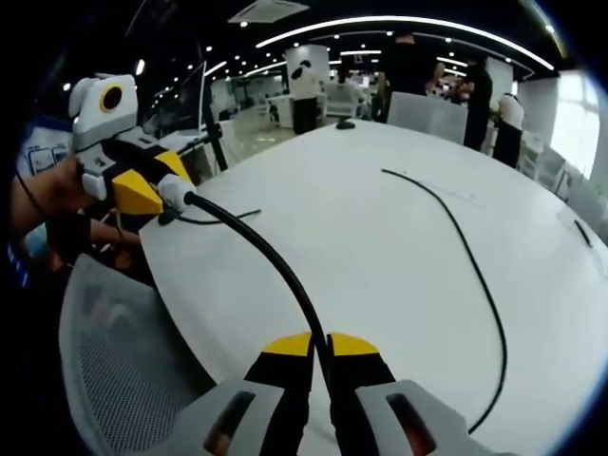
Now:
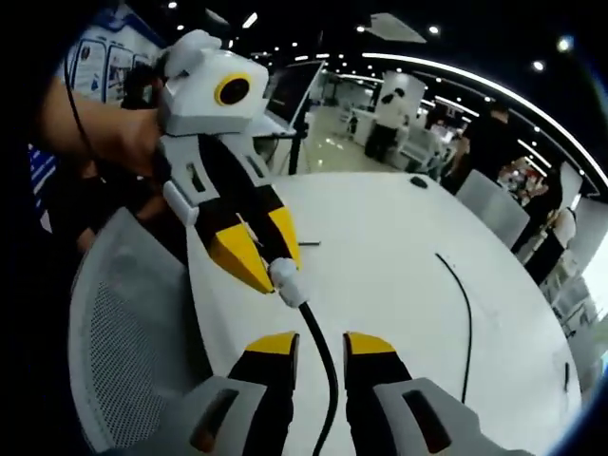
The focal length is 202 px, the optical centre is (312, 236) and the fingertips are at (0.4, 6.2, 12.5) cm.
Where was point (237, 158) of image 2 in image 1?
[130, 142]
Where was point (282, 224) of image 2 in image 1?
[167, 159]
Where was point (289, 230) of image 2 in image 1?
[174, 161]
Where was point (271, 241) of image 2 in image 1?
[157, 172]
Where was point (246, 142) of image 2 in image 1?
[137, 131]
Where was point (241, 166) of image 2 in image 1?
[133, 144]
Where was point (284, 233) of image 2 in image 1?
[169, 163]
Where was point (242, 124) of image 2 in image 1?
[130, 120]
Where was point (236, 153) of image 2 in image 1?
[129, 140]
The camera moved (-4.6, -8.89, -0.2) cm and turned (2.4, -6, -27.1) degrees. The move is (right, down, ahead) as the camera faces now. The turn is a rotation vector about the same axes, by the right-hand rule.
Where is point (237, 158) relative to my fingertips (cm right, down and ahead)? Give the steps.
In image 1: (130, 142)
Lens distortion: too large to triangulate
Estimated depth ~ 13.4 cm
Right of the camera ~ -5.6 cm
Down from the camera ~ -5.8 cm
Offset = (right, down, depth) - fingertips = (-5.6, -5.8, 13.4) - (0.4, 6.2, 12.5) = (-6.0, -12.0, 0.9) cm
Is that point where the fingertips would close? no
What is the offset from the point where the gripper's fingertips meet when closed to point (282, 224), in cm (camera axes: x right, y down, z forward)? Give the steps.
In image 1: (167, 159)
Lens distortion: too large to triangulate
Estimated depth ~ 13.4 cm
Right of the camera = (x - centre x) * depth / focal length = (282 - 312) * 13.4 / 202 = -2.0 cm
Down from the camera = (y - centre y) * depth / focal length = (224 - 236) * 13.4 / 202 = -0.8 cm
Offset = (right, down, depth) - fingertips = (-2.0, -0.8, 13.4) - (0.4, 6.2, 12.5) = (-2.4, -7.0, 0.9) cm
Is that point where the fingertips would close? no
